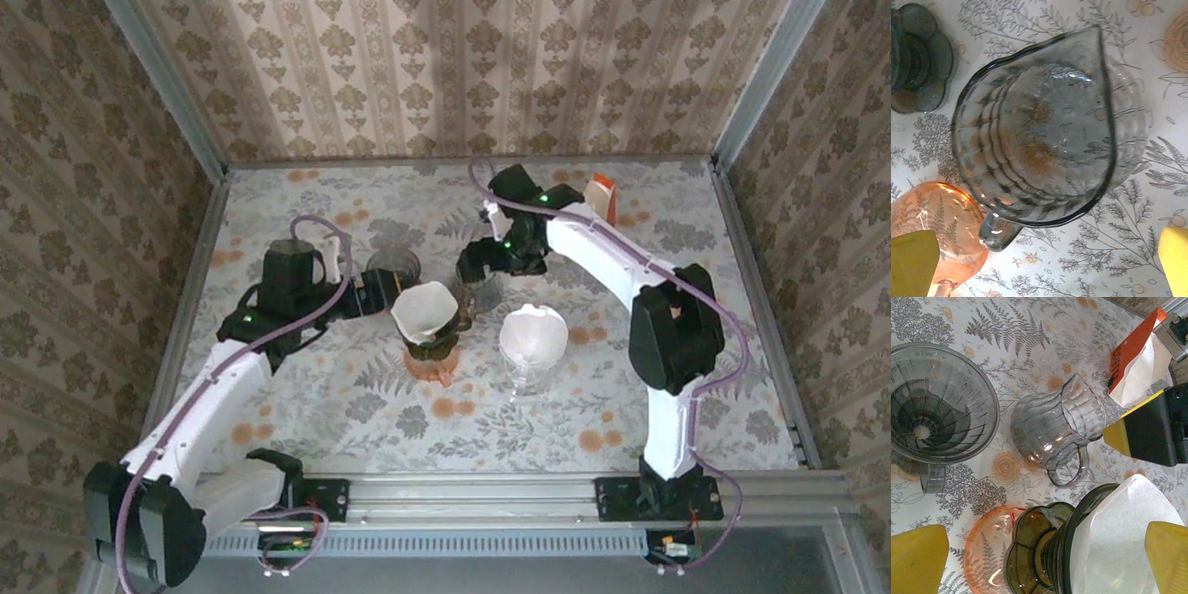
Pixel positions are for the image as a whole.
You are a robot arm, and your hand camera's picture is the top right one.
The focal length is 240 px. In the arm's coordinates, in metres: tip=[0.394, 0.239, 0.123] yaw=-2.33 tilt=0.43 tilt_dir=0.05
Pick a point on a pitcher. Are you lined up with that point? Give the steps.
Pitcher: at (1037, 136)
Going straight down, the gripper lands at: (1059, 222)
Offset right in the image ≈ -0.042 m
Offset up in the image ≈ 0.029 m
Image right, in the arm's axes = (cos(yaw), sin(yaw)) = (cos(-2.33), sin(-2.33)) = (-0.688, -0.725)
Image up, in the arm's axes = (-sin(yaw), cos(yaw)) = (0.725, -0.688)
Move = offset right × image right + offset up × image up = -0.042 × (-0.688, -0.725) + 0.029 × (0.725, -0.688) = (0.050, 0.010) m
Target = tip + move = (0.394, 0.239) + (0.050, 0.010) = (0.444, 0.249) m
Distance to move = √(0.050² + 0.010²) = 0.051 m
Lined up (within 0.02 m)? 0.051 ≥ 0.02, so no
